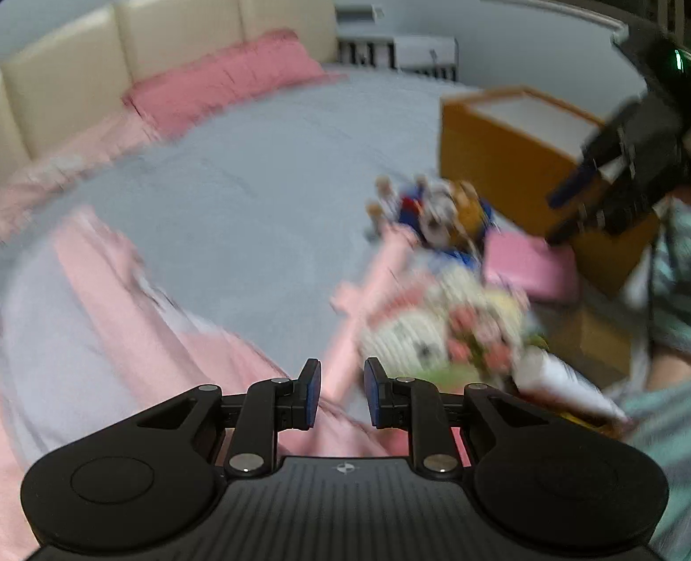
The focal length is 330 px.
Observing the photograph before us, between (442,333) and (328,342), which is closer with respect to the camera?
(442,333)

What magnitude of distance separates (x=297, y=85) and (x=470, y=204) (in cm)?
86.7

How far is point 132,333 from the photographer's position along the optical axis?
4.91 inches

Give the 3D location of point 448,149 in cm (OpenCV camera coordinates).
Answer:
(13.3, -17.0, 38.4)

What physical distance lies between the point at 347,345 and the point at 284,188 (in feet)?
0.947

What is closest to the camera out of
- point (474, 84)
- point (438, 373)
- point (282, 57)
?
point (438, 373)

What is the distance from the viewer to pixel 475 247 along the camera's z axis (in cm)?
31.0

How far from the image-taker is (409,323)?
0.203 meters

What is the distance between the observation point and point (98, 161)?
63.8cm

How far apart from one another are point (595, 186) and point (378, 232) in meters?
0.233

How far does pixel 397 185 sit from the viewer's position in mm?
418

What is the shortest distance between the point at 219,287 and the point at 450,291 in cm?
22.1

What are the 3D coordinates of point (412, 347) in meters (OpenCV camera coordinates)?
(0.041, 0.041, 0.192)

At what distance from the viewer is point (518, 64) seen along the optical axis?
1095mm

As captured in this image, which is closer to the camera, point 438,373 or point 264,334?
point 438,373

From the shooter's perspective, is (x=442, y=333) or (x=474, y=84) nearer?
(x=442, y=333)

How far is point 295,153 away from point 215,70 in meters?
0.630

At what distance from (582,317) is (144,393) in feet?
0.896

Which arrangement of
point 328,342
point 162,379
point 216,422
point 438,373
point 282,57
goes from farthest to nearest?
point 282,57 > point 328,342 > point 438,373 > point 162,379 > point 216,422

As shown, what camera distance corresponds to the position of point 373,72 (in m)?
1.050

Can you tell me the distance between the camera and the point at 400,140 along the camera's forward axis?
1.732 feet

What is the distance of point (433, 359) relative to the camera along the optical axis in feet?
0.616

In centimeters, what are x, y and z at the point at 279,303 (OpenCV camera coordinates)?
(-5.9, 2.0, 29.2)
